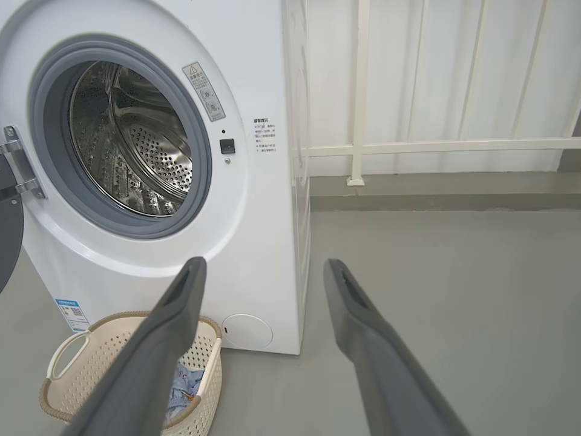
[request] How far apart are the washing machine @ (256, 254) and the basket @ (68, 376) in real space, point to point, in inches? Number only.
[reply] 15.5
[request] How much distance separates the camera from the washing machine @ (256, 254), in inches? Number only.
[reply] 19.3
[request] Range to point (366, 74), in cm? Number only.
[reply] 108.1
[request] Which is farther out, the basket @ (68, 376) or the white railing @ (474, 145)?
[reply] white railing
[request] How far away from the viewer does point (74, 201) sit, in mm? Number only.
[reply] 501
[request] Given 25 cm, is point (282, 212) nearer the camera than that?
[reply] Nope.
